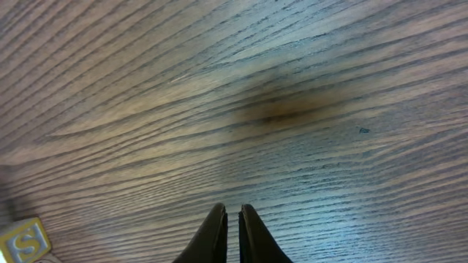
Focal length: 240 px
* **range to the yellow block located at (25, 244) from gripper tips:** 7in.
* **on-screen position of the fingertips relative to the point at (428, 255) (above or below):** Above.
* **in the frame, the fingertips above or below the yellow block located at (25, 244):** Above.
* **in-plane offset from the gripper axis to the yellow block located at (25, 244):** 6in to the left, 3in down.
